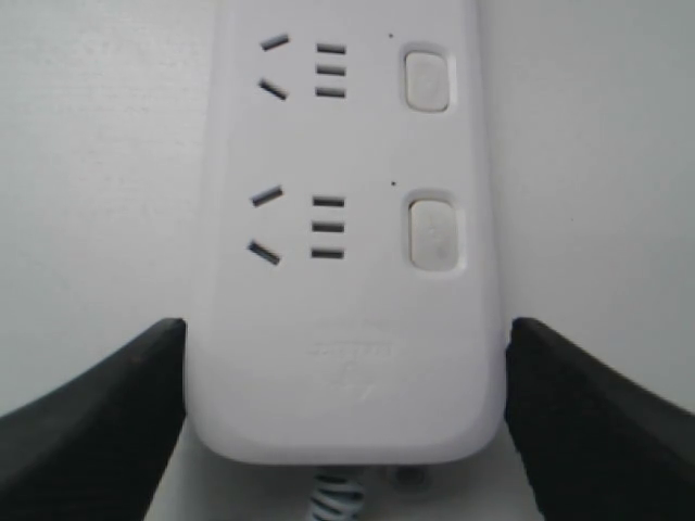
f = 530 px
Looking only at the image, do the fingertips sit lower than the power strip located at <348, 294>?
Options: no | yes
yes
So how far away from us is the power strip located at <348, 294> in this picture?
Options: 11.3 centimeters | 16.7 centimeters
11.3 centimeters
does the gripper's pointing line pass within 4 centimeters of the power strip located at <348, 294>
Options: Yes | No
Yes
